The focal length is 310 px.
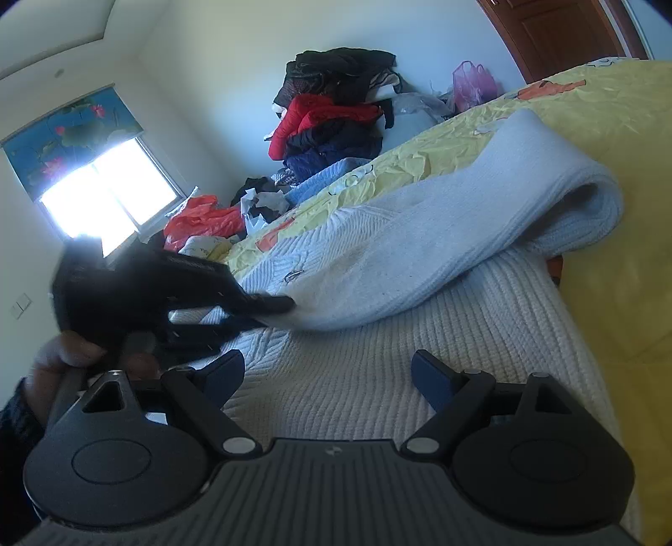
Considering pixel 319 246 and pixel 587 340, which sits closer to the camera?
pixel 587 340

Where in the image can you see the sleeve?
(483,235)

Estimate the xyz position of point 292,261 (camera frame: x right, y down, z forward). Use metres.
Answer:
(-0.052, -0.026, 0.411)

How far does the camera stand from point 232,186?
114.24 inches

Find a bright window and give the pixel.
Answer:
(105,198)

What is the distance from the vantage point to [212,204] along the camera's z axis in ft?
3.239

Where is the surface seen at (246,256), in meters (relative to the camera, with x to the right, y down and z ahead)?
(-0.167, -0.049, 0.590)

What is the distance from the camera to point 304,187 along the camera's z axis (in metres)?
0.920

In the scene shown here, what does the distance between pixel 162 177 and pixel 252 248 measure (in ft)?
7.907

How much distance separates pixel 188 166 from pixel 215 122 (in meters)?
0.495

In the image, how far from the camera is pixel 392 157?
1.783ft

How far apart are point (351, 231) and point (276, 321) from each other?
16.3 cm

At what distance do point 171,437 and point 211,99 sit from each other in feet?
10.178

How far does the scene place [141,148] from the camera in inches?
89.31

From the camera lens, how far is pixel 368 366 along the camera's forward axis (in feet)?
0.555

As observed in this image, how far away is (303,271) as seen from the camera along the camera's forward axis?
1.203 feet

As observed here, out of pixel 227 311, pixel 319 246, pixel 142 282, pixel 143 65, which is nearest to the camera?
pixel 142 282

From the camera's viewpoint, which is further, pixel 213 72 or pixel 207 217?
pixel 213 72

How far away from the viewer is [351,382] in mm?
165

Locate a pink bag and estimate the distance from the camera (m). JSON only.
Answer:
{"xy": [475, 84], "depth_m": 1.415}

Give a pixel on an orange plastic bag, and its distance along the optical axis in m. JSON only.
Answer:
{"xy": [202, 219], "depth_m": 1.050}
